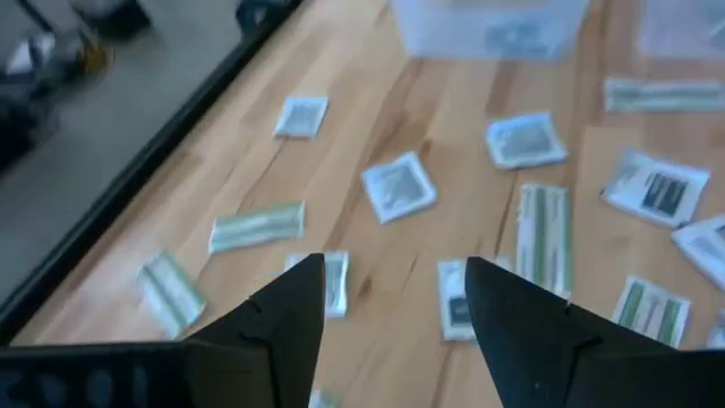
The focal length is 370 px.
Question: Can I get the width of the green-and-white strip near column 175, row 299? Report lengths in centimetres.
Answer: 3.6 centimetres, roughly.

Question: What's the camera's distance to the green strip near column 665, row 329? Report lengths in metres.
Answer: Looks like 0.217 metres.

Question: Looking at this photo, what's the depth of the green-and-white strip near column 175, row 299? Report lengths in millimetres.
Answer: The green-and-white strip near column 175, row 299 sits about 300 millimetres away.

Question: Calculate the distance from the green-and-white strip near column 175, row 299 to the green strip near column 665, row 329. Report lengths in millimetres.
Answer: About 346 millimetres apart.

